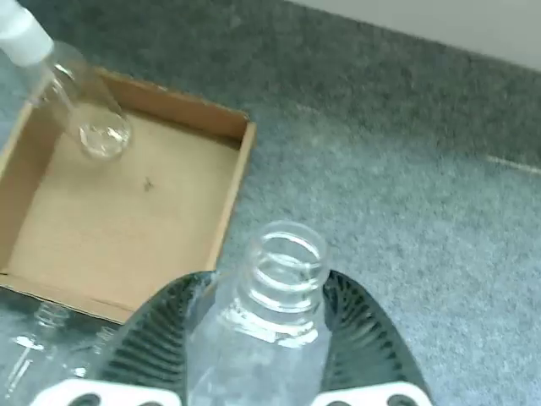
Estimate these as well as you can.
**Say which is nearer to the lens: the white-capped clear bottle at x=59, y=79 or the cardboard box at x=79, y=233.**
The white-capped clear bottle

